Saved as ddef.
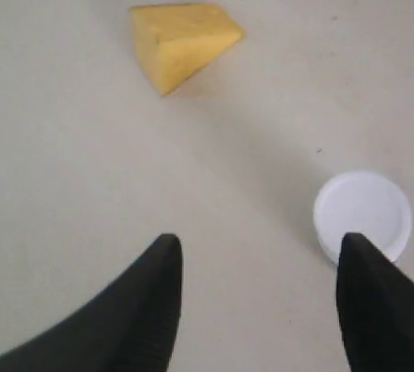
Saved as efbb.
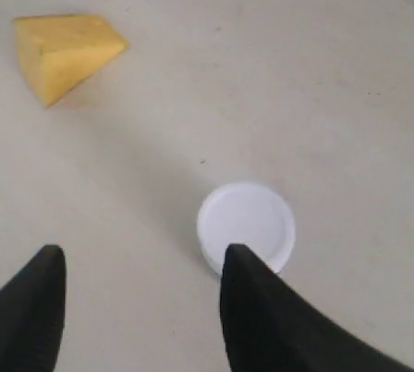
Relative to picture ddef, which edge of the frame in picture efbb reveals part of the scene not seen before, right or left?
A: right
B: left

A

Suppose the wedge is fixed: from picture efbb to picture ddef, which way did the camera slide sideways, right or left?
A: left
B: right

A

